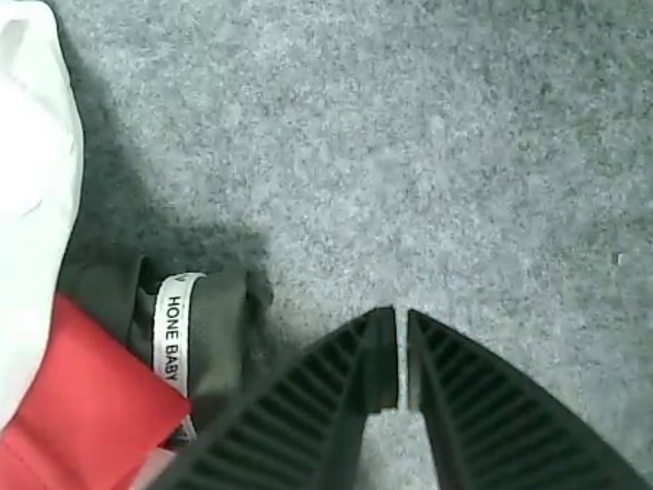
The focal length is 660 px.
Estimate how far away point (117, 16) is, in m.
0.19
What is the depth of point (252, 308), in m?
0.22
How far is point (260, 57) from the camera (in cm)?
19.2
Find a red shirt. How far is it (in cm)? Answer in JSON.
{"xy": [72, 429], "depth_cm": 16.7}
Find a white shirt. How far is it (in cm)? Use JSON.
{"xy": [15, 196], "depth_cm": 17.8}
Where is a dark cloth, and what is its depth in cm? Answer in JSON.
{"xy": [232, 314], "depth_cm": 19.1}
